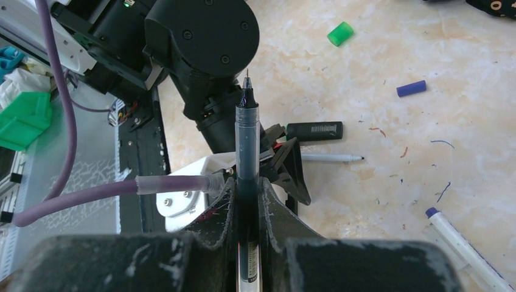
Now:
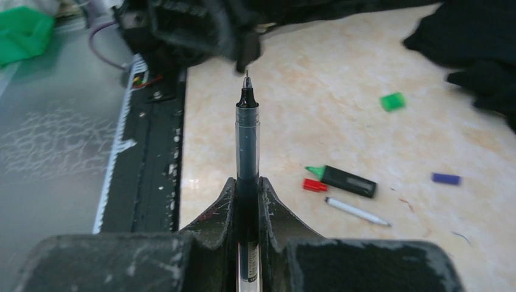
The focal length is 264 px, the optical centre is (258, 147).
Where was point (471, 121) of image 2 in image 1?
[427, 17]
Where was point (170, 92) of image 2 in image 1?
[147, 114]
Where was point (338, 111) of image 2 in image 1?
[292, 67]
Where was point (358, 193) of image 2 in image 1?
[326, 139]
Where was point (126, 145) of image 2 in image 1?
[125, 174]
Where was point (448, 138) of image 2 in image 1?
[407, 45]
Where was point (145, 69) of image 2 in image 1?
[124, 103]
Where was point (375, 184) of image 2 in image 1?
[341, 123]
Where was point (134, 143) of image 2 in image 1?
[130, 170]
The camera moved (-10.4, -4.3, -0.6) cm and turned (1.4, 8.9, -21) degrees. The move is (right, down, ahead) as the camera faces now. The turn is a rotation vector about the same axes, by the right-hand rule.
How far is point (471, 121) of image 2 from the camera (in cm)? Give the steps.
Same point in image 1: (427, 17)
Lens distortion: small
Without the rotation = (427, 17) rotated by (-1.4, -8.9, 21) degrees = (403, 91)
Disparity in x = 403 - 471 = -68 px
Pixels from centre = 403 - 258 = 145 px
Depth = (focal length × move right - pixels from centre × move ahead) / disparity = (264 × (-10.4) - 145 × (-0.6)) / (-68) = (-2745.6 - (-87)) / (-68) = -2658.6 / (-68) = 39.1 cm
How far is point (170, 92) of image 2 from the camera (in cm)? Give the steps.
Same point in image 1: (147, 114)
Lens distortion: small
Without the rotation = (147, 114) rotated by (-1.4, -8.9, 21) degrees = (117, 70)
Disparity in x = 117 - 170 = -53 px
Pixels from centre = 117 - 258 = -141 px
Depth = (focal length × move right - pixels from centre × move ahead) / disparity = (264 × (-10.4) - (-141) × (-0.6)) / (-53) = (-2745.6 - 84.6) / (-53) = -2830.2 / (-53) = 53.4 cm
